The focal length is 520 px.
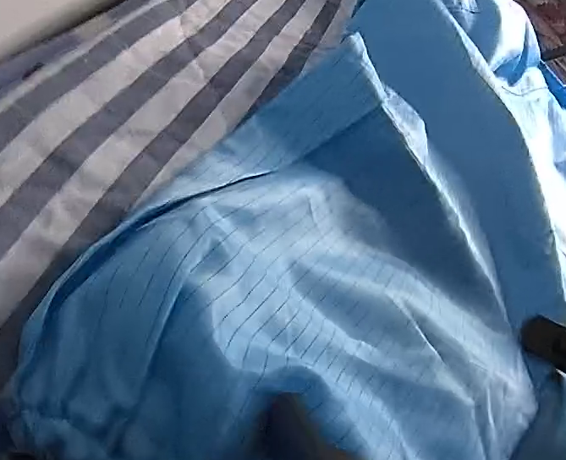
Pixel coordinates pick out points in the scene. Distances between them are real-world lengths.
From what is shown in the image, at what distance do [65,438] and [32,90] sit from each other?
12.4 centimetres

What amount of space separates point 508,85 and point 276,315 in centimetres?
51.2

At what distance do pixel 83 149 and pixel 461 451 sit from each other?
0.172 m

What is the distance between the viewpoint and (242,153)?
0.612 feet

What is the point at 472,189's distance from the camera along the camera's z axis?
0.942ft

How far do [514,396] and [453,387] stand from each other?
0.190ft

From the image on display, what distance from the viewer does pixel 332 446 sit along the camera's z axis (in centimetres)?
9.4

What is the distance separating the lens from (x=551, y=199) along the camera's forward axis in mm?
418

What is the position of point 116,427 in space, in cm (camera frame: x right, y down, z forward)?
(-3.7, 4.6, 11.0)

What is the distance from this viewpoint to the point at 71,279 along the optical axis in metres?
0.123

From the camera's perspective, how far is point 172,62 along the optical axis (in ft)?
0.718

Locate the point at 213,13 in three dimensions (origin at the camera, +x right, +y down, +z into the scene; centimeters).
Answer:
(-3.2, -11.7, 26.3)

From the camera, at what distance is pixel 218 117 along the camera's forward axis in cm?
21.7

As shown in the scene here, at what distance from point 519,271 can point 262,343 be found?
0.201 meters

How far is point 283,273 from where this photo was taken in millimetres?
152

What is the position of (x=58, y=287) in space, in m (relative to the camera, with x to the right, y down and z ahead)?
(-0.055, 0.014, 0.120)

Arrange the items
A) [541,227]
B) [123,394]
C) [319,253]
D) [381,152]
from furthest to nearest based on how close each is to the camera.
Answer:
[541,227], [381,152], [319,253], [123,394]

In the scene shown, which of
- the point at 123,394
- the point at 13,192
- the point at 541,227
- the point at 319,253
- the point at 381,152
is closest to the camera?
the point at 123,394

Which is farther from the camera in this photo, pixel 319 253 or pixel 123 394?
pixel 319 253

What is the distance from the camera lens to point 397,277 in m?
0.189

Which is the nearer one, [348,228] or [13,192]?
[13,192]

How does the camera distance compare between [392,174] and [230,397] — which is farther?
[392,174]
